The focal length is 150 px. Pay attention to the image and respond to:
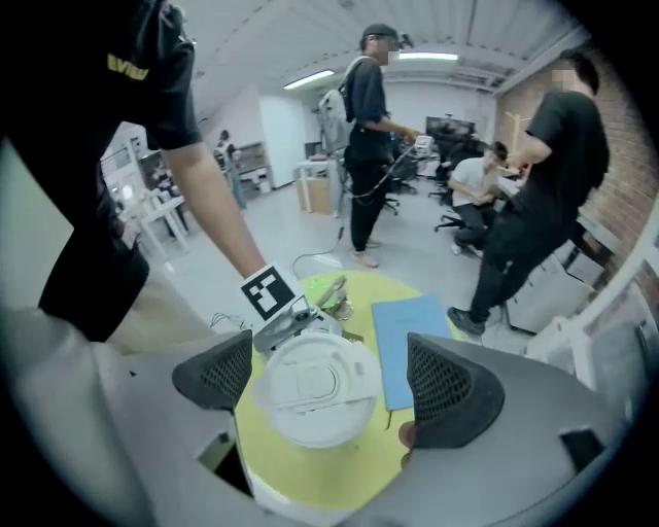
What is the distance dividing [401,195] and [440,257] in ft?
6.039

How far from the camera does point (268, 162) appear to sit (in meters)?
3.199

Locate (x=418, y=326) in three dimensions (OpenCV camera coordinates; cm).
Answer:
(18.0, 13.6, 27.6)

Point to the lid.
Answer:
(311, 390)

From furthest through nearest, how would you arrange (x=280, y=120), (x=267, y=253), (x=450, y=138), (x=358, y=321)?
(x=280, y=120) > (x=450, y=138) > (x=267, y=253) > (x=358, y=321)

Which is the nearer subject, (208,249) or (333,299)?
(333,299)

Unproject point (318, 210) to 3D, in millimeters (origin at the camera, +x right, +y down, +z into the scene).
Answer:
(-170, -757, 2324)

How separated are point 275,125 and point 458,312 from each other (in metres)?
4.660

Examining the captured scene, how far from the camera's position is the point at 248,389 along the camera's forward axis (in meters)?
0.224

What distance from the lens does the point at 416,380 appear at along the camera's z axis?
0.210 ft

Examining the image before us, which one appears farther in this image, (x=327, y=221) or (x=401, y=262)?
(x=327, y=221)

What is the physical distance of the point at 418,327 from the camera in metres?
0.275

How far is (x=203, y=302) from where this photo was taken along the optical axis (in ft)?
4.033

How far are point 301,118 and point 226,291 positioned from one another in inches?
181.00

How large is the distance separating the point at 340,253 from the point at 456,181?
130.4cm

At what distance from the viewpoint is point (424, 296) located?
12.54 inches

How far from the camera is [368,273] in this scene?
42.7cm

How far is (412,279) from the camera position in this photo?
126.6cm
